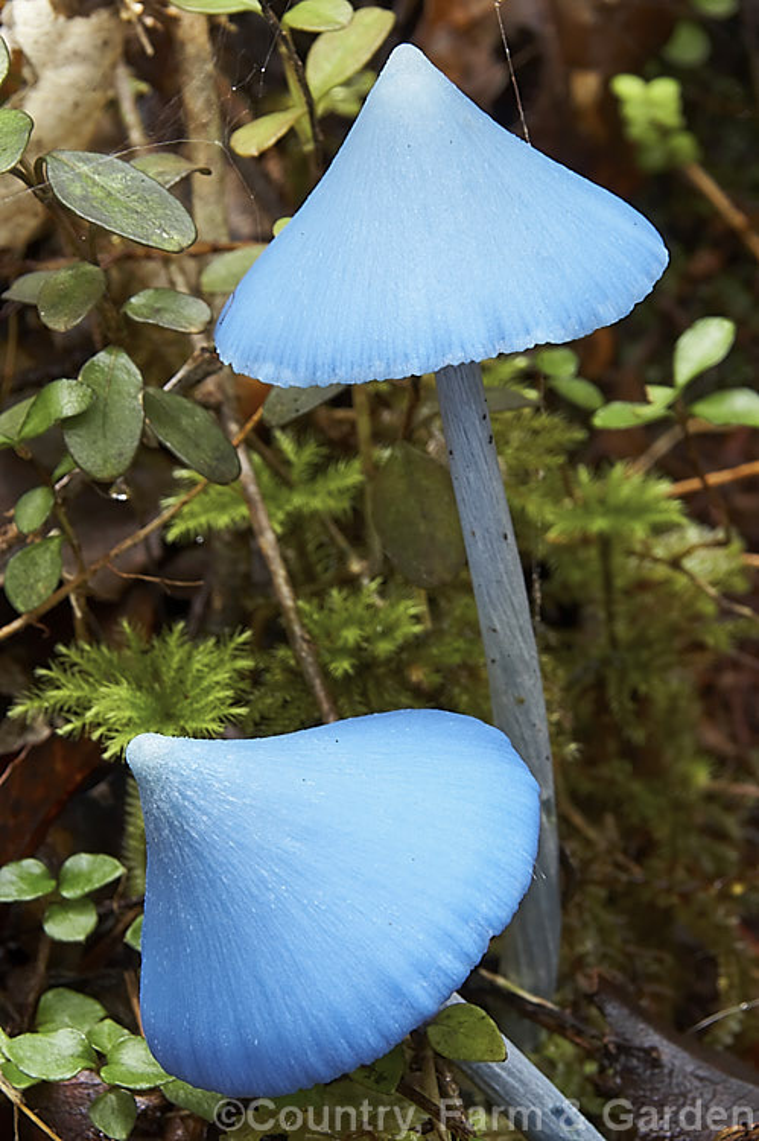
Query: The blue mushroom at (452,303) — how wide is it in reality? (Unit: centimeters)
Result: 2.7 centimeters
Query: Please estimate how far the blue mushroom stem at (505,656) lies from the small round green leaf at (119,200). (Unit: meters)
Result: 0.043 meters
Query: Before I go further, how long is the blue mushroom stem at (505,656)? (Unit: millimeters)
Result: 46 millimeters
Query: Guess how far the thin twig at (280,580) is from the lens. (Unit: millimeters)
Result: 140 millimeters
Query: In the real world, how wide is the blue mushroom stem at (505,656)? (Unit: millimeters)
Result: 3 millimeters
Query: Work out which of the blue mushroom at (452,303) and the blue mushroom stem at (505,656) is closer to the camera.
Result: The blue mushroom
